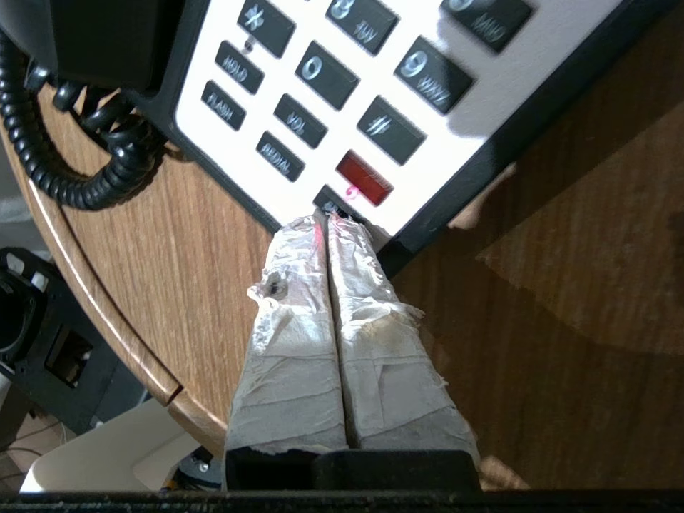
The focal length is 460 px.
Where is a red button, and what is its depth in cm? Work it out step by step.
Pixel: (364, 177)
Endpoints: (342, 160), (386, 198)
Size in pixels = √((386 − 342)² + (198 − 160)²) = 58 px
Physical size ≈ 1.5 cm
Distance = focal length × physical size ÷ size in pixels = 460 × 1.5 ÷ 58 = 11.9 cm
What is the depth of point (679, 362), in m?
0.13
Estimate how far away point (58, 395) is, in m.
0.53
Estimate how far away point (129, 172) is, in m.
0.18
